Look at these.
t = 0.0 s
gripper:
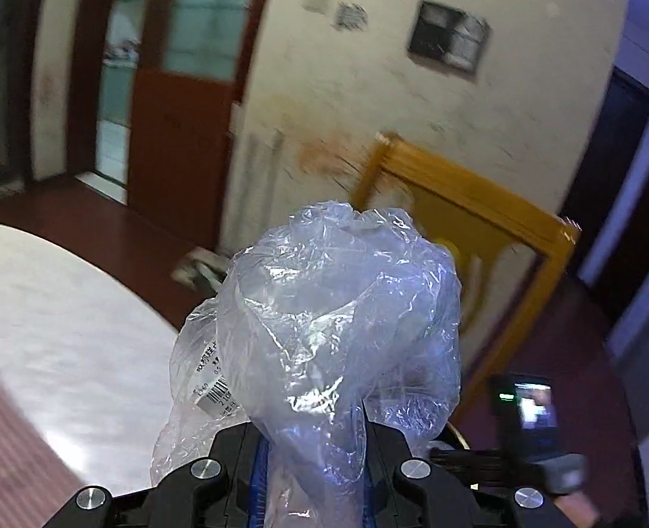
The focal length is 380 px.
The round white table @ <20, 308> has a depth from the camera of 0.3m.
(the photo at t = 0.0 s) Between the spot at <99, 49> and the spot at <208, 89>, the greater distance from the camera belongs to the spot at <99, 49>.
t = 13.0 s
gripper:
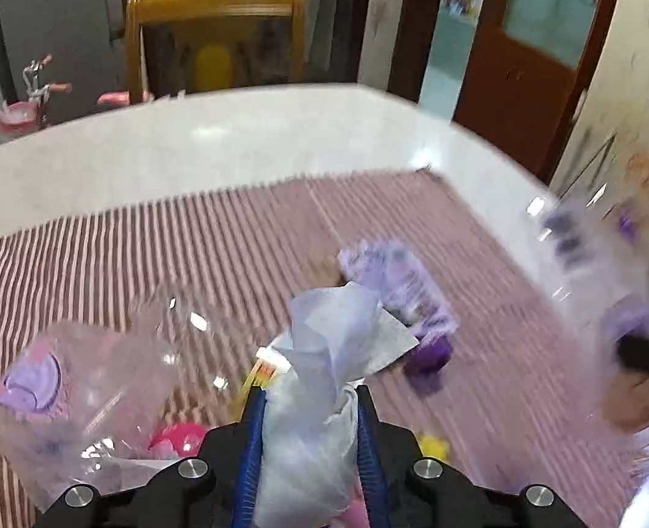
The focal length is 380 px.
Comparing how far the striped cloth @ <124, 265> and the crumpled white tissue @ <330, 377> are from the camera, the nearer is the crumpled white tissue.
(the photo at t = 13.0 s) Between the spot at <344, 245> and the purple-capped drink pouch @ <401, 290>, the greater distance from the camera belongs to the spot at <344, 245>.
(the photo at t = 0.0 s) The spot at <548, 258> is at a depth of 0.6m.
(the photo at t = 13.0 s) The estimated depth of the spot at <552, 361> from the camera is 0.3m.
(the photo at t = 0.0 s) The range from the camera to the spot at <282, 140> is 1.6m.
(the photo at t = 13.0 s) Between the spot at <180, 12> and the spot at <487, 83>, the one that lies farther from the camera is the spot at <487, 83>.
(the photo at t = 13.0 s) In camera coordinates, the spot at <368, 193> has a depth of 0.4m.
